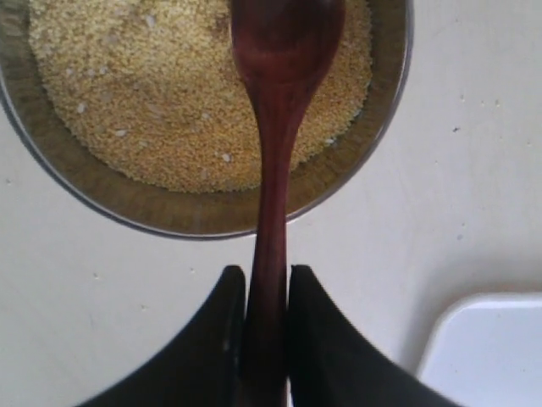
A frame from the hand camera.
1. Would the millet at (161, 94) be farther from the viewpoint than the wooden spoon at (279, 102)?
yes
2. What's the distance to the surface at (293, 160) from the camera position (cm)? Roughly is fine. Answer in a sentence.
The surface at (293, 160) sits 18 cm from the camera.
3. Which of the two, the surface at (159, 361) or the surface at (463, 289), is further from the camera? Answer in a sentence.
Of the two, the surface at (159, 361) and the surface at (463, 289), the farther is the surface at (463, 289).
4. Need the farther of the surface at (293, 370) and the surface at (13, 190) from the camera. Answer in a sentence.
Of the surface at (293, 370) and the surface at (13, 190), the camera is farther from the surface at (13, 190).
